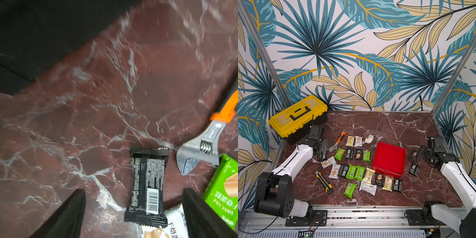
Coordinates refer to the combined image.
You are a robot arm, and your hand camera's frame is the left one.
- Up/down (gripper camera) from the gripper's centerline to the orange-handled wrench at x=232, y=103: Up
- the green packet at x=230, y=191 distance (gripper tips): 0.150m
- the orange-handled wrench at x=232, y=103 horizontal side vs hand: Right
